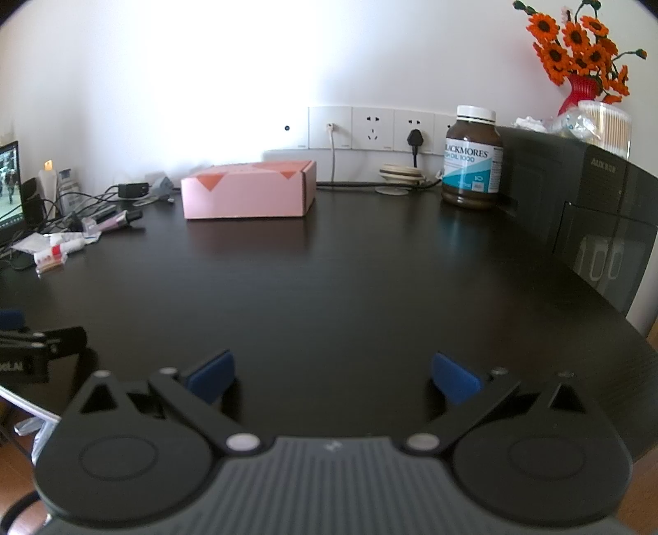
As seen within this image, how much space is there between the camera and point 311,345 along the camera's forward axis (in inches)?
6.84

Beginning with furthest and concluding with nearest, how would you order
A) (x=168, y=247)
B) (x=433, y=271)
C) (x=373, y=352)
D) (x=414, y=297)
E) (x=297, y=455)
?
(x=168, y=247)
(x=433, y=271)
(x=414, y=297)
(x=373, y=352)
(x=297, y=455)

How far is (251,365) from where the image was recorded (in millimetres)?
157

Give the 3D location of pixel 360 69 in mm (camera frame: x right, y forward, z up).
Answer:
(58, 498, 419)

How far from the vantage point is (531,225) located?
39.2 cm

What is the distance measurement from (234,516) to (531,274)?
0.31 metres

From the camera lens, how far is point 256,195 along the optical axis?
367 millimetres

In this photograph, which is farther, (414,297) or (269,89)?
(269,89)

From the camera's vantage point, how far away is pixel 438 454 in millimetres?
53

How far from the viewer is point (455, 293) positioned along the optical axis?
0.22 meters

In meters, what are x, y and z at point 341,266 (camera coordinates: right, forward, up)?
(0.009, 0.261, 0.012)

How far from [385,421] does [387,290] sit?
0.12 meters

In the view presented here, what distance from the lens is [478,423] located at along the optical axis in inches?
2.43

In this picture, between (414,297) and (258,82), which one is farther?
(258,82)

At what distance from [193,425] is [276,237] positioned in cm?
27.4

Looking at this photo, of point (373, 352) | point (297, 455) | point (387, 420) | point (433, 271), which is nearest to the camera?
point (297, 455)

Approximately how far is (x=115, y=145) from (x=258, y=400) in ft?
2.46

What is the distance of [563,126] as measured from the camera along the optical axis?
0.28 metres

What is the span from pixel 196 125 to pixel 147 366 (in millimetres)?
582

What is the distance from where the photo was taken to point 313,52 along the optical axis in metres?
0.48

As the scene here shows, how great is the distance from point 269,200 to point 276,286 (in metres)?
0.18

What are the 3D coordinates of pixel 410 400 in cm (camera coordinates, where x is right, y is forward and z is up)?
(3.9, 13.7, -5.8)

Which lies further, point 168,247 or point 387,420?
point 168,247
